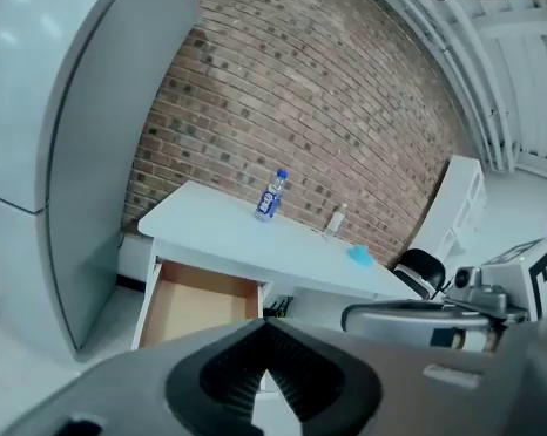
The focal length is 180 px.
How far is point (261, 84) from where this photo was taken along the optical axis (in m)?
0.75

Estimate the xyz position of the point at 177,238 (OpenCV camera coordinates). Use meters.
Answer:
(-0.176, 0.036, 0.301)

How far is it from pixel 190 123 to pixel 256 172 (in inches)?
15.31

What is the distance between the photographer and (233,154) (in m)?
0.82

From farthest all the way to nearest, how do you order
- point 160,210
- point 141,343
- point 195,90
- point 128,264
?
point 128,264 > point 195,90 > point 160,210 > point 141,343

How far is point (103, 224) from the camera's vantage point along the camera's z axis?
533 mm

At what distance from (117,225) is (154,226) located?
638mm

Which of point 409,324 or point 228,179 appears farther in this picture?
point 228,179

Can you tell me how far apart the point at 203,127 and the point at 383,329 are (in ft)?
2.96

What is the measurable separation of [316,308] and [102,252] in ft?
3.56

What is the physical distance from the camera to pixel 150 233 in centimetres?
27.4

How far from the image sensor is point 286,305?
1.10 meters

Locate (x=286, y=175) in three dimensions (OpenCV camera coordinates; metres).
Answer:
(0.050, -0.159, 0.655)

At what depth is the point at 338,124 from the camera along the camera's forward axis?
0.92 m

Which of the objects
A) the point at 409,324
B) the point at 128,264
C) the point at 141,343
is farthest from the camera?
the point at 128,264

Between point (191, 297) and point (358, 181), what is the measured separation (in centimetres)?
110.0

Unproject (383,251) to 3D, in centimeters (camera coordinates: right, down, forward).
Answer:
(95.1, 27.5, 140.3)

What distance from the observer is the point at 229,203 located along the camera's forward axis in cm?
72.6

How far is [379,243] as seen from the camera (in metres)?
1.35

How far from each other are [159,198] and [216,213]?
1.529 ft

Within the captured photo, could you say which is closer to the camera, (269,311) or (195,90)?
(195,90)

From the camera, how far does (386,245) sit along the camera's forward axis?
1.39 m
